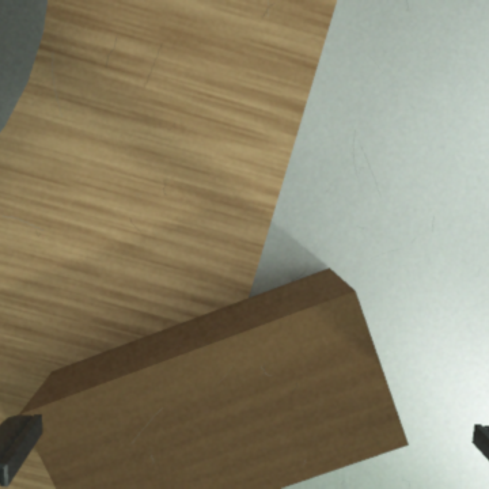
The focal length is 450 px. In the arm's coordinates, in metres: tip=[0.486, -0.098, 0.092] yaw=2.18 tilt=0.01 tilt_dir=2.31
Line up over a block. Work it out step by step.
Block: at (226, 398)
Going straight down, the gripper lands at: (252, 405)
Gap right in the image ≈ -0.007 m
Gap up in the image ≈ 0.001 m
Image right, in the arm's axes = (cos(yaw), sin(yaw)) = (cos(2.18), sin(2.18)) = (-0.572, 0.820)
Image up, in the arm's axes = (-sin(yaw), cos(yaw)) = (-0.820, -0.572)
Move = gap right × image right + gap up × image up = -0.007 × (-0.572, 0.820) + 0.001 × (-0.820, -0.572) = (0.003, -0.006) m
Goal = tip + move = (0.486, -0.098) + (0.003, -0.006) = (0.489, -0.104) m
Length of the move = √(0.003² + (-0.006)²) = 0.007 m
Lined up to begin with (within 0.02 m)? 0.007 < 0.02, so yes
